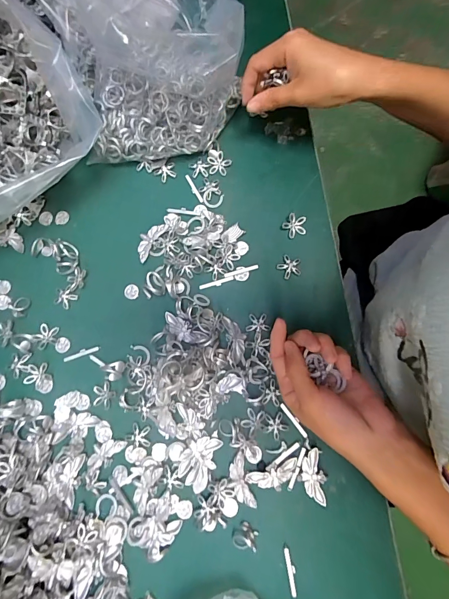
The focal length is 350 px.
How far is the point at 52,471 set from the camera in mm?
352

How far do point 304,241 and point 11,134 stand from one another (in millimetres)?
313

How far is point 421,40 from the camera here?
121.1 cm

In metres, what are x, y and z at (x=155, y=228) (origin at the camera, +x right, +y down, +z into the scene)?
(-0.075, -0.080, 0.370)

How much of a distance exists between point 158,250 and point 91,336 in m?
0.113

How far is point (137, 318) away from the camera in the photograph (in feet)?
1.212

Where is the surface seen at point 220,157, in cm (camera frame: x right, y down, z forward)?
(-0.6, -16.3, 37.5)

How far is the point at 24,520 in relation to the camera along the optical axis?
0.339 m

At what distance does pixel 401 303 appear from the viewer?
0.872 ft

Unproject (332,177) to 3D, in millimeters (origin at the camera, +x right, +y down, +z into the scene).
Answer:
(364, -420, 1137)

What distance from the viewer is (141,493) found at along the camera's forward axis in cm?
35.0

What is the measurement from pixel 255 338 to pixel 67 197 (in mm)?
259

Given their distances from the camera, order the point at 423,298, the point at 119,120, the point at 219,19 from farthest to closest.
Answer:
the point at 119,120, the point at 219,19, the point at 423,298

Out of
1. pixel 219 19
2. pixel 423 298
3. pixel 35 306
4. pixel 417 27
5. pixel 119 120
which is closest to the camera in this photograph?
pixel 423 298

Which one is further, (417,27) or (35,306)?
(417,27)

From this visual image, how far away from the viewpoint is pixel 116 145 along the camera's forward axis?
354mm

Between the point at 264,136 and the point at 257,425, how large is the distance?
309 millimetres

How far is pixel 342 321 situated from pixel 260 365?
0.319 ft

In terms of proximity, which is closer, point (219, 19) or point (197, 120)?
point (219, 19)

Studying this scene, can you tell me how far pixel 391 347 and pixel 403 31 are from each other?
1492 mm

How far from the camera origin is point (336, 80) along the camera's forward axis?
0.284 m

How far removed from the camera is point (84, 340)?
0.368 metres

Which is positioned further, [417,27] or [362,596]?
[417,27]
